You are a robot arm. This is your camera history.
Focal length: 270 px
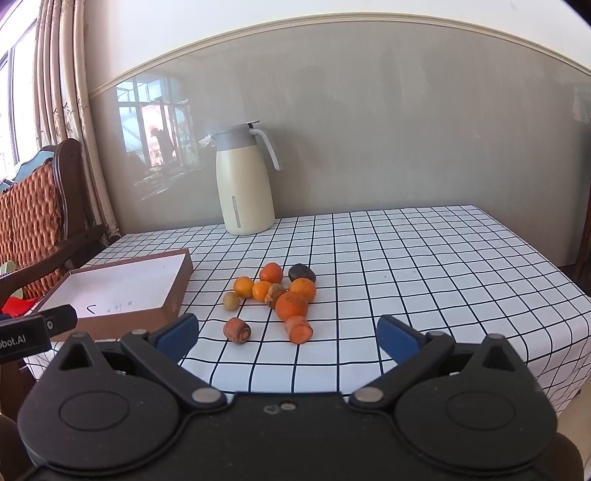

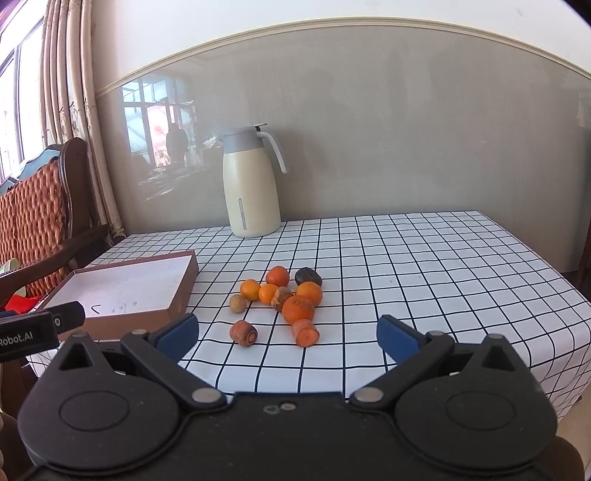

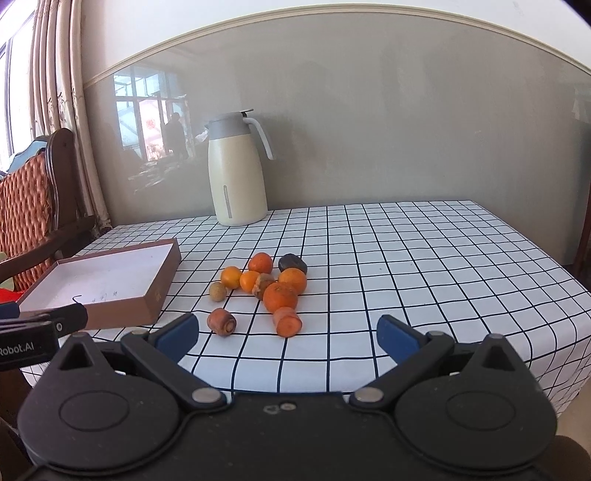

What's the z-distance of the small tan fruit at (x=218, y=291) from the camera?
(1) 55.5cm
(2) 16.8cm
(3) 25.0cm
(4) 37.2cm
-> (4)
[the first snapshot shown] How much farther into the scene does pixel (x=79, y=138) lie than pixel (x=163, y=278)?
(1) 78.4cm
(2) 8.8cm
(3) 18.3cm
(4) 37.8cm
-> (3)
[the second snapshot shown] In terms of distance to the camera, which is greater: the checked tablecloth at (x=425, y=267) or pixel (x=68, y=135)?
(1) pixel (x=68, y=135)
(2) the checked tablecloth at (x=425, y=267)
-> (1)
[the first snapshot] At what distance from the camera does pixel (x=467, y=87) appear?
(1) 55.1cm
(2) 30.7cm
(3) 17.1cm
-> (1)
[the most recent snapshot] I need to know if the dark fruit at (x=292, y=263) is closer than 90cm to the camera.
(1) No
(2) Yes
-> (2)
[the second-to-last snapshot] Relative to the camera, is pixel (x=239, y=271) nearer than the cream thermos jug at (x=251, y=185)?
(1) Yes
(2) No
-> (1)
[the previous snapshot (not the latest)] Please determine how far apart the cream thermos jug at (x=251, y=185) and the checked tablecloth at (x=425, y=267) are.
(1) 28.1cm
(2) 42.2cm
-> (2)
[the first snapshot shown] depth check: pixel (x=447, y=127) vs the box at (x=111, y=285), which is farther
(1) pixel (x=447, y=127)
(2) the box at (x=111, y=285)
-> (1)
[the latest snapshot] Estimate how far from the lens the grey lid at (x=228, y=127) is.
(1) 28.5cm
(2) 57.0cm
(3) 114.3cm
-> (2)
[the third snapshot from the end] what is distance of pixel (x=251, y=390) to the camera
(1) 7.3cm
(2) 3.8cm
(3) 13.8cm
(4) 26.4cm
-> (4)
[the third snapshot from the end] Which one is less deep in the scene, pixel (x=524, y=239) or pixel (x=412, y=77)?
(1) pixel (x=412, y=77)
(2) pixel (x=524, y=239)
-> (1)
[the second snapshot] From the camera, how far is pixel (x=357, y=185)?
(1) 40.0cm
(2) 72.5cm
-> (2)
